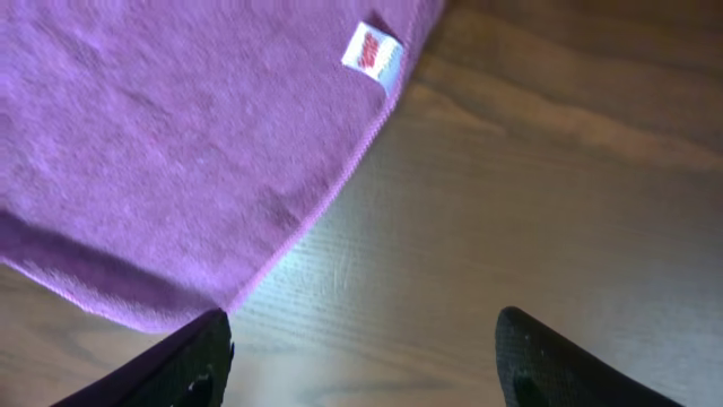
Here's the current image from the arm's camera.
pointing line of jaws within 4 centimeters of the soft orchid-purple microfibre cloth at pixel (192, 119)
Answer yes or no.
no

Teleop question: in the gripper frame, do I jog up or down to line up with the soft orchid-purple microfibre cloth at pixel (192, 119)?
up

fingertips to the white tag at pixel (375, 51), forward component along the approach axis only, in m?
around 0.121 meters

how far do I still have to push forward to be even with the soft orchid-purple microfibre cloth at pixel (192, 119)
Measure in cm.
around 12.8 centimeters

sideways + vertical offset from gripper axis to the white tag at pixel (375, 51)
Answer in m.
right by 0.008 meters / up by 0.064 meters

